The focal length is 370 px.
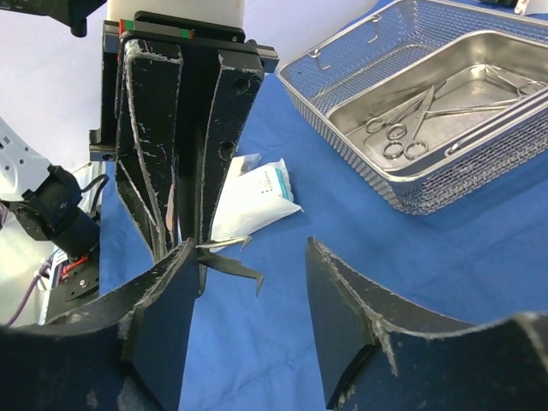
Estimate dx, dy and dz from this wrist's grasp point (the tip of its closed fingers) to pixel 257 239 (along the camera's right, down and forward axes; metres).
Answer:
(-0.011, 0.023, 0.296)

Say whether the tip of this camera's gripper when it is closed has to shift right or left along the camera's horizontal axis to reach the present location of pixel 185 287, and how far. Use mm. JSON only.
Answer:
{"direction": "left", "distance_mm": 18}

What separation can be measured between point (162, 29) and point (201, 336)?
31.0 cm

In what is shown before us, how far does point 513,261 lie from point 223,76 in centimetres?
28.9

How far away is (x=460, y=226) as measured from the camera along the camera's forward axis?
0.355 m

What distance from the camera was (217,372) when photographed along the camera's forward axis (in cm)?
34.6

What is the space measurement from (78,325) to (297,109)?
0.566m

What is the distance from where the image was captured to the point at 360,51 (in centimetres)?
61.0

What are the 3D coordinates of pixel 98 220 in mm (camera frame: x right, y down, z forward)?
(-299, 26, 615)

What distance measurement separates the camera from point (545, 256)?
309 millimetres

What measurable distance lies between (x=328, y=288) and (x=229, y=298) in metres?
0.315

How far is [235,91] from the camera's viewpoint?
6.59 inches

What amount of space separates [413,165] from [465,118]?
0.428 ft

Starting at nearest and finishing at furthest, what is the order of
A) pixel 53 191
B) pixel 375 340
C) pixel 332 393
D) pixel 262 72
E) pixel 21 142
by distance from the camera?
pixel 375 340 < pixel 332 393 < pixel 262 72 < pixel 21 142 < pixel 53 191

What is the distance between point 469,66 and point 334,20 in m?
0.397

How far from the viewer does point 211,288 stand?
420mm

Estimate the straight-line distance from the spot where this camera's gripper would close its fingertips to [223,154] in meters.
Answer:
0.056

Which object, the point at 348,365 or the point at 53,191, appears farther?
the point at 53,191

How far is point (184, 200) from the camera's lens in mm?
186

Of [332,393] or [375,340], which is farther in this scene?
[332,393]

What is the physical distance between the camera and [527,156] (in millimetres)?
368

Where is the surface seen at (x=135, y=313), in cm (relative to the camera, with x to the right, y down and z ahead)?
(-2.9, 2.2, 7.5)

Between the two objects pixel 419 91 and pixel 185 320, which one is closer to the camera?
pixel 185 320

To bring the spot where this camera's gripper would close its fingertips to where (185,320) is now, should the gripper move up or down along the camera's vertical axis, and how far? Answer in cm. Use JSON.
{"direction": "down", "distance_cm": 1.9}

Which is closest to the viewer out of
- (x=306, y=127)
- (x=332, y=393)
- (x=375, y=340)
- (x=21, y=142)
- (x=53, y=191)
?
(x=375, y=340)

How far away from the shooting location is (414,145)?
44.2 cm

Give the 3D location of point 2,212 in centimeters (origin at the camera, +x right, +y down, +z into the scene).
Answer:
(-59.3, 1.6, 77.1)
